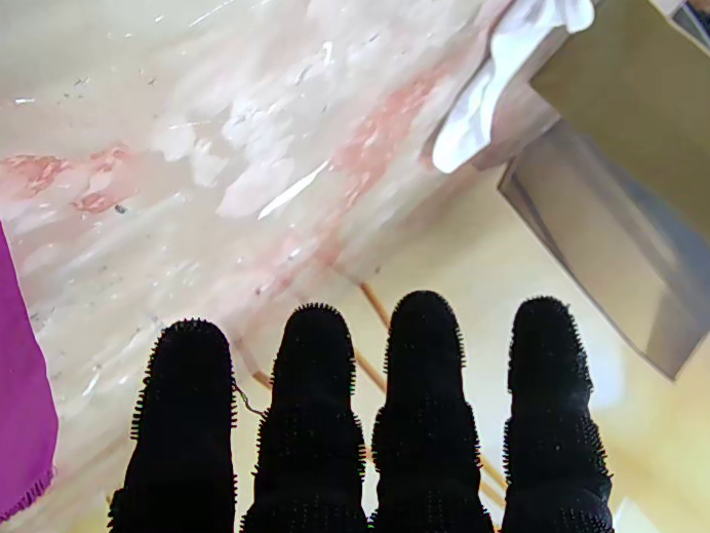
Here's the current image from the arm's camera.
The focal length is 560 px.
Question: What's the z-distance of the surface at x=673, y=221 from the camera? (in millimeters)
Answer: 802 millimeters

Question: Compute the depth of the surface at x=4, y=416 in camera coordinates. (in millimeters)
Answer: 192 millimeters

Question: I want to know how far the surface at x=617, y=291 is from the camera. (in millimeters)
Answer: 752 millimeters

